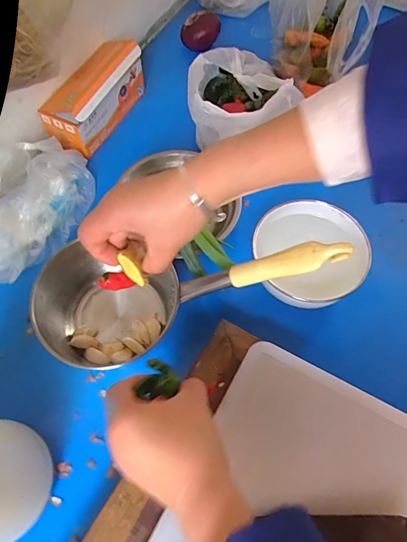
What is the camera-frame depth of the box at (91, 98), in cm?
62.9
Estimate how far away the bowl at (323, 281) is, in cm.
51.0
